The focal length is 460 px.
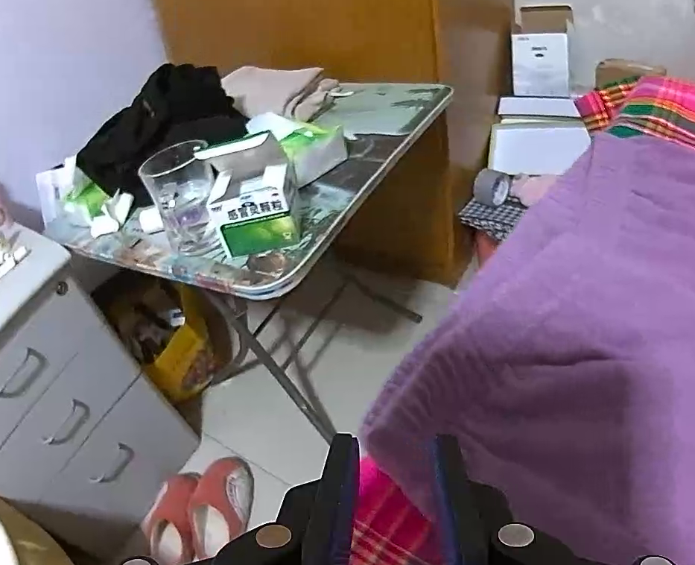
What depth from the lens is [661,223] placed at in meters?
0.218

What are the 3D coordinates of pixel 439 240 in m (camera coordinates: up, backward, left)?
(0.106, -1.122, -0.225)

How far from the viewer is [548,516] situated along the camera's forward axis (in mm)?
129

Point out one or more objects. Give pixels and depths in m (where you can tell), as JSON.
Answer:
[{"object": "clear drinking glass", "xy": [179, 204]}, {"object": "grey metal drawer cabinet", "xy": [42, 382], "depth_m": 0.639}, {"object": "purple knitted garment", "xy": [684, 353], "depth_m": 0.156}]

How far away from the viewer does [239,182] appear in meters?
0.482

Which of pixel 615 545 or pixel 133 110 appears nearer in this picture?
pixel 615 545

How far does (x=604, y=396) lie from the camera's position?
0.153 meters

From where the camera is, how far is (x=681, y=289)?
17.7 centimetres

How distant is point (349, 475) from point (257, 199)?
15.96 inches

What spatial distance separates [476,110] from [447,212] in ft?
0.863

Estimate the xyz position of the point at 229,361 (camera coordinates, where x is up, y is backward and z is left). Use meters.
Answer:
(-0.198, -1.146, 0.307)

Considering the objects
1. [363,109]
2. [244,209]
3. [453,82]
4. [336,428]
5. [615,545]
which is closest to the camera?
[615,545]

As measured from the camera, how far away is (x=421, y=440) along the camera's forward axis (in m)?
0.152

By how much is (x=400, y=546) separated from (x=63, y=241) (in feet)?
2.444

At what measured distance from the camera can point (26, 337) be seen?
1.969 feet

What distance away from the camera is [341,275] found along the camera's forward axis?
1.314 m

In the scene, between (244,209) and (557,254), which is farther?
(244,209)

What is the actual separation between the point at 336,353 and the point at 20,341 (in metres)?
0.733
